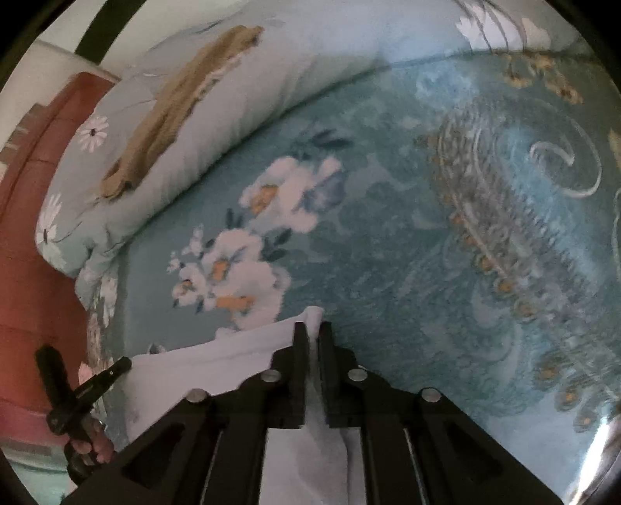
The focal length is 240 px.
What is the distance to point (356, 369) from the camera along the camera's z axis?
0.081 meters

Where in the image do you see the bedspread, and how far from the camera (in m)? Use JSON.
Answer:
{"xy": [428, 233], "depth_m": 0.121}

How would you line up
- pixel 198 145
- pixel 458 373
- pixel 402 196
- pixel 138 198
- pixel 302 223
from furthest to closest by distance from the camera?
pixel 138 198 > pixel 198 145 > pixel 302 223 > pixel 402 196 > pixel 458 373

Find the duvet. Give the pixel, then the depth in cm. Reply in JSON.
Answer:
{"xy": [272, 85], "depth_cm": 18.7}

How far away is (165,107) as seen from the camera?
0.905 feet

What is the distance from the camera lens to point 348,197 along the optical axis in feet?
0.502

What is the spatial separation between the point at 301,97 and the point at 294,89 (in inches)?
0.46

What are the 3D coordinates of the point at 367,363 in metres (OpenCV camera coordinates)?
(0.032, 0.061, 0.119)

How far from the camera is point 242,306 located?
0.583 ft

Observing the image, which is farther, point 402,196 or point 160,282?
point 160,282

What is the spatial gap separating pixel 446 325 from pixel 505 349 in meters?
0.038

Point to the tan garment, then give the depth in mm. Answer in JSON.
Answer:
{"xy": [175, 113], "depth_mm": 260}

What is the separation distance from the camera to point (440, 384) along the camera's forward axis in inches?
3.78

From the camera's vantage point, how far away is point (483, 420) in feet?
0.248

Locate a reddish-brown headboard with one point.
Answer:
[34,241]

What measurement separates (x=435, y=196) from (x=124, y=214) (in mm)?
424

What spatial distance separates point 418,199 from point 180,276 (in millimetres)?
244

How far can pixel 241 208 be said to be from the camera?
20.7 centimetres

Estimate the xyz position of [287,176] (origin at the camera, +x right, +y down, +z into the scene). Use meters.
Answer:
(-0.018, -0.062, 0.187)

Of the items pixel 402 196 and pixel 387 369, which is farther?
pixel 402 196

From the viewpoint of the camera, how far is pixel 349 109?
17.3 centimetres
